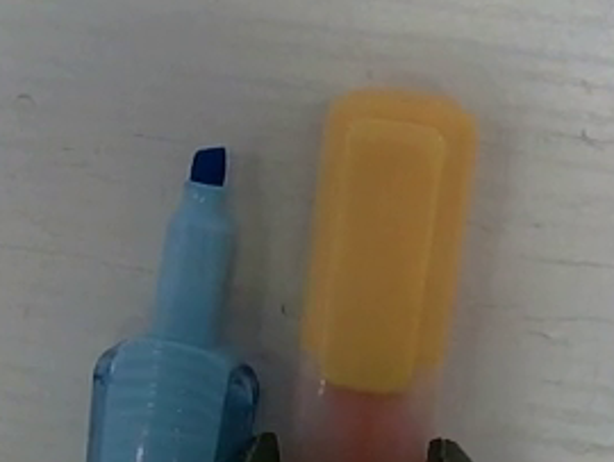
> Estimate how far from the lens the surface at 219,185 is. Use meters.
I'd say 0.146 meters.
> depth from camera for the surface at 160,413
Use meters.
Looks like 0.144 meters.
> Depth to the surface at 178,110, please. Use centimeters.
I'd estimate 15.2 centimeters.
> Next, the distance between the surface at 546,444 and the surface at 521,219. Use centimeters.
Roughly 3.9 centimeters in a straight line.
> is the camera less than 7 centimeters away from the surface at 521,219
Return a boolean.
False
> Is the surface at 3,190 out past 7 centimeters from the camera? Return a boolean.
True
